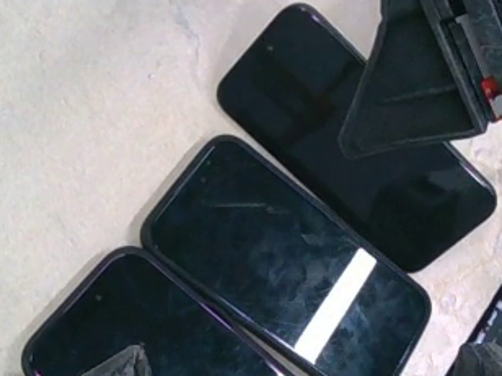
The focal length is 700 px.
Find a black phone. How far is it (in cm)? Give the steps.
Position in the image: (411, 196)
Edge pixels: (252, 42), (454, 244)
Span in pixels = √((454 − 252)² + (244 − 42)²) = 286 px
Real span ≈ 15.9 cm
Depth = focal length × real span / span in pixels = 700 × 15.9 / 286 = 38.9 cm
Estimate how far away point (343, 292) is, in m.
0.364
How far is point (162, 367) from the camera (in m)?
0.316
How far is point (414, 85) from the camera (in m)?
0.310
